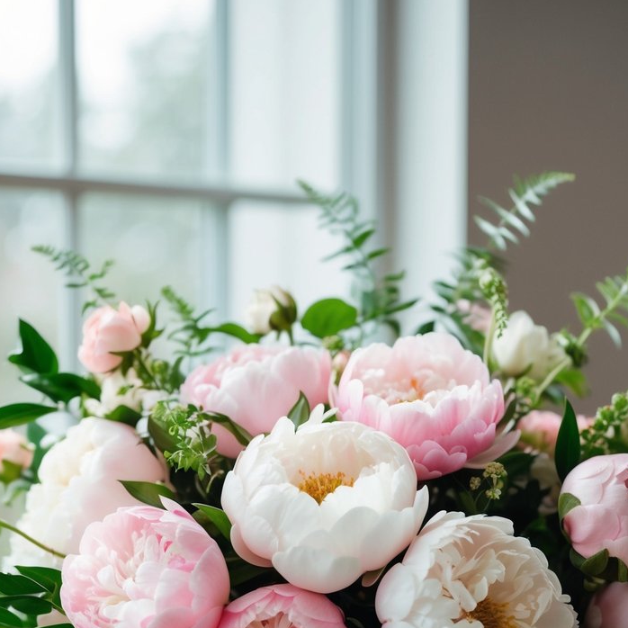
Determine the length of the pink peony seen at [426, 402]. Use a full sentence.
The actual length of the pink peony seen at [426, 402] is close to 11.4 cm.

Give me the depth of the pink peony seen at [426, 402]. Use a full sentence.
Measured from the camera, the pink peony seen at [426, 402] is 107.3 cm away.

